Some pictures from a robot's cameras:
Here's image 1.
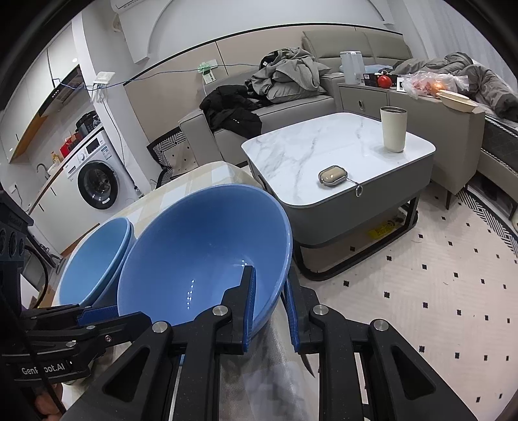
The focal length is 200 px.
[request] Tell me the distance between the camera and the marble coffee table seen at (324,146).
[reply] 701 mm
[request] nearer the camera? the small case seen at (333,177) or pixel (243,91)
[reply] the small case seen at (333,177)
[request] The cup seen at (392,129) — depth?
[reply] 502 mm
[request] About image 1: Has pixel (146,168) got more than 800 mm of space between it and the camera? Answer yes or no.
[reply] yes
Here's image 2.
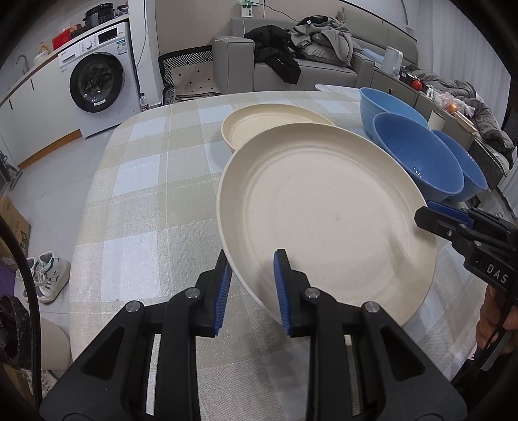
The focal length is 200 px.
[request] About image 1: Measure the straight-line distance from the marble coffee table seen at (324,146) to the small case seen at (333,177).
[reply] 271 mm
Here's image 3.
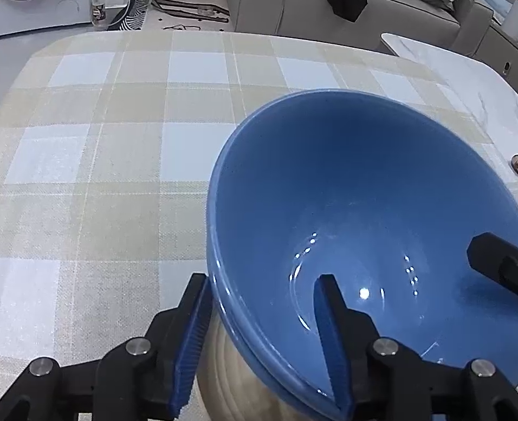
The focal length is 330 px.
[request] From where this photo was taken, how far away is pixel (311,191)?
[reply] 199 mm
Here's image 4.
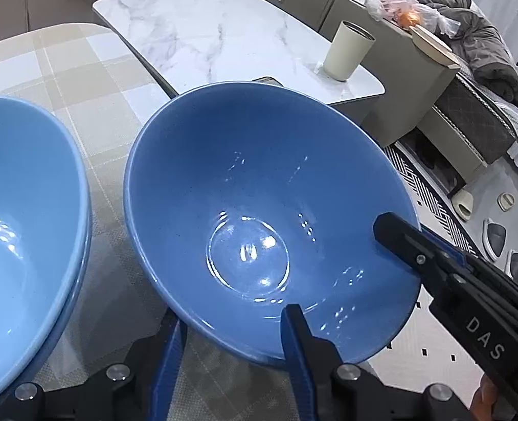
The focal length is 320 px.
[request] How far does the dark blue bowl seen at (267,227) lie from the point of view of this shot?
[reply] 224 mm
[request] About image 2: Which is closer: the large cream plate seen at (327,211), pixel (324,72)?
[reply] the large cream plate seen at (327,211)
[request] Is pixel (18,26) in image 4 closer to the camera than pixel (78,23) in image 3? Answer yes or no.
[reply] yes
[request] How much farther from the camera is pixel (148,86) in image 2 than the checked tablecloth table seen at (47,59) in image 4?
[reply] 1107 mm
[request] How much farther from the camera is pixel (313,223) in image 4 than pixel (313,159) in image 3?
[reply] 33 mm
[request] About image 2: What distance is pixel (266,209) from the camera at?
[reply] 168 mm
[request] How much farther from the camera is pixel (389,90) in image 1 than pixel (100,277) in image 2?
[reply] 574 mm
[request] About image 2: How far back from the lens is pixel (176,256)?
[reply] 214 mm
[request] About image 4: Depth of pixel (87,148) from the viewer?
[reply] 301 mm
